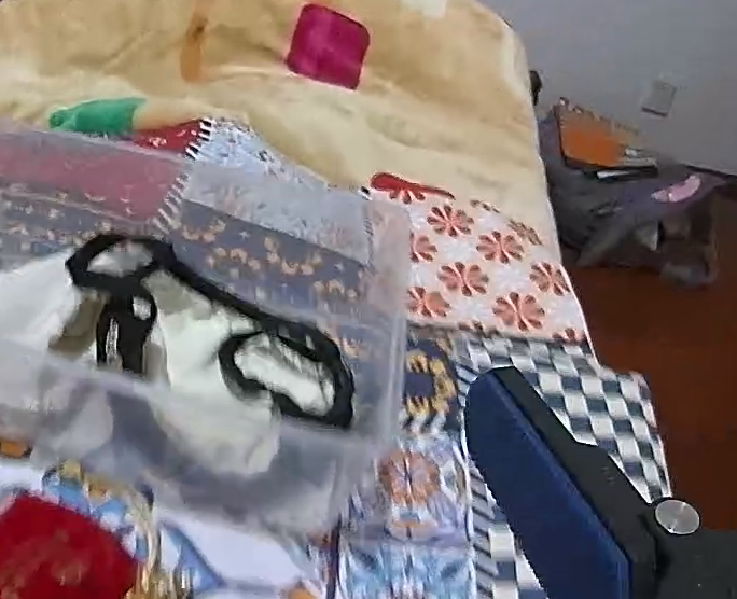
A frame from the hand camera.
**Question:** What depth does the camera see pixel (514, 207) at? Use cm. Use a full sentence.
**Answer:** Pixel (514, 207) is at a depth of 64.6 cm.

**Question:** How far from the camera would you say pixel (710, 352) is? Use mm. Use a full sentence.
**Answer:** In camera coordinates, pixel (710, 352) has a depth of 1329 mm.

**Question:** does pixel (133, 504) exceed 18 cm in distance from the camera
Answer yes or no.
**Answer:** Yes

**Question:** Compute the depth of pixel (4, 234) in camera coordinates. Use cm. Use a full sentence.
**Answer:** The range from the camera to pixel (4, 234) is 36.1 cm.

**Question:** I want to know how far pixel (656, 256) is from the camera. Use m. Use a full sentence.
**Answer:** From where the picture was taken, pixel (656, 256) is about 1.410 m away.

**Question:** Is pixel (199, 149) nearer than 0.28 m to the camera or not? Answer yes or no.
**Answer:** No

